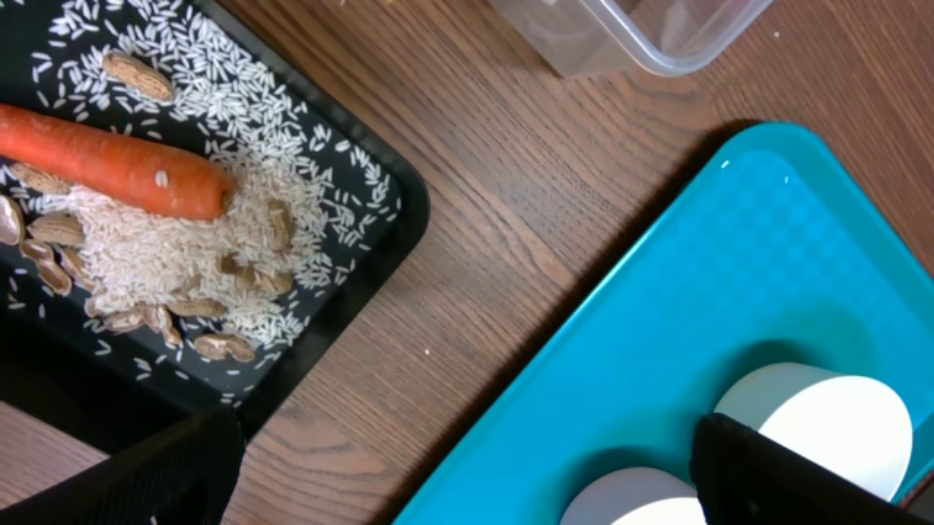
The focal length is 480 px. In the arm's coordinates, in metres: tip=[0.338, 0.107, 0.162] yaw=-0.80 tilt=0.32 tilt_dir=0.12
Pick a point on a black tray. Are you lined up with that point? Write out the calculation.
Black tray: pixel (76, 387)
Going straight down, the gripper lands at: (406, 262)
Gap right in the image ≈ -0.159 m
Gap up in the image ≈ -0.053 m
Image right, in the arm's axes = (cos(yaw), sin(yaw)) = (cos(-0.80), sin(-0.80)) = (0.697, -0.717)
Image up, in the arm's axes = (-sin(yaw), cos(yaw)) = (0.717, 0.697)
Move = gap right × image right + gap up × image up = -0.159 × (0.697, -0.717) + (-0.053) × (0.717, 0.697) = (-0.149, 0.077) m
Target = tip + move = (0.338, 0.107) + (-0.149, 0.077) = (0.189, 0.184) m
Length of the move = √((-0.149)² + 0.077²) = 0.168 m
Lined up (within 0.02 m)? 0.168 ≥ 0.02, so no
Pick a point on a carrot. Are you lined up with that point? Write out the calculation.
Carrot: pixel (156, 177)
Going straight down, the gripper lands at: (406, 262)
Gap right in the image ≈ -0.105 m
Gap up in the image ≈ 0.046 m
Image right, in the arm's axes = (cos(yaw), sin(yaw)) = (cos(-0.80), sin(-0.80)) = (0.697, -0.717)
Image up, in the arm's axes = (-sin(yaw), cos(yaw)) = (0.717, 0.697)
Move = gap right × image right + gap up × image up = -0.105 × (0.697, -0.717) + 0.046 × (0.717, 0.697) = (-0.040, 0.107) m
Target = tip + move = (0.338, 0.107) + (-0.040, 0.107) = (0.298, 0.214) m
Length of the move = √((-0.040)² + 0.107²) = 0.114 m
Lined up (within 0.02 m)? 0.114 ≥ 0.02, so no
